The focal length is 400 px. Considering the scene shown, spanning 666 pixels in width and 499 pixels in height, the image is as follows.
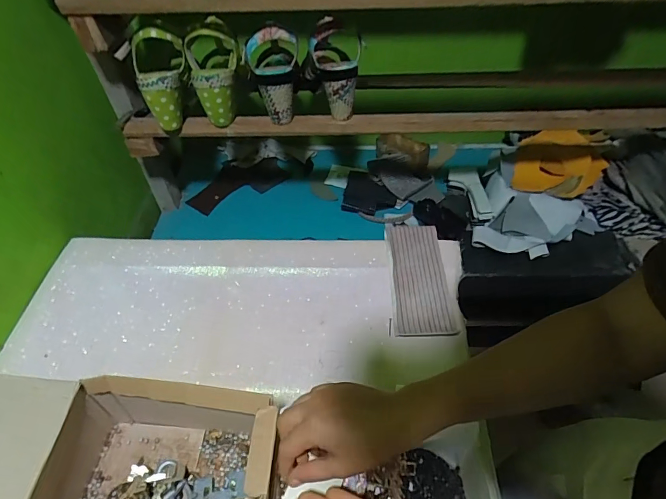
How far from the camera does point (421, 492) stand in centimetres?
38.7

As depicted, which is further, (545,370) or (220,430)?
(220,430)

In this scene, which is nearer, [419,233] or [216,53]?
[419,233]

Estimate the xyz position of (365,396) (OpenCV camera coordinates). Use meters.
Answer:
(0.027, 0.124, 0.339)

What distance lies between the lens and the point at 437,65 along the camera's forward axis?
788 mm

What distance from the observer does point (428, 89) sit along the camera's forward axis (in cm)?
78.7

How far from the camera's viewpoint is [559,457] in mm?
453

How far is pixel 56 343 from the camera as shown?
20.81 inches

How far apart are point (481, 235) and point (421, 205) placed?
0.134 metres

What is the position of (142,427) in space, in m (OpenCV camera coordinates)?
(-0.216, 0.202, 0.456)

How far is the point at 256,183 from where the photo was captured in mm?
934

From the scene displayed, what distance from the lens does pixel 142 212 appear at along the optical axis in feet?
2.761

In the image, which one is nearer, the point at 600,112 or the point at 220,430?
the point at 220,430

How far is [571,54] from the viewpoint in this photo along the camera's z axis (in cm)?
83.4

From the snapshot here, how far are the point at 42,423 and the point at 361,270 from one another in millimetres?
400

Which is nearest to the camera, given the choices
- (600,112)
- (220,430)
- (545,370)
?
(545,370)

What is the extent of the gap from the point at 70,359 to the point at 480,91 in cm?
81.1

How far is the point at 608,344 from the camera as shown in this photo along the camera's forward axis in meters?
0.304

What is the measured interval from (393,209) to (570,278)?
1.177 ft

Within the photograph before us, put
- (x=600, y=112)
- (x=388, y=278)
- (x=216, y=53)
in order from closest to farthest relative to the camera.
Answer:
1. (x=388, y=278)
2. (x=600, y=112)
3. (x=216, y=53)

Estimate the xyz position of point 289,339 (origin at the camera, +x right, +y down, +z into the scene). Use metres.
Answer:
(-0.057, 0.120, 0.538)

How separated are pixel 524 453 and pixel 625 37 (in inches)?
33.86

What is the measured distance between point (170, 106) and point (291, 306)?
365mm
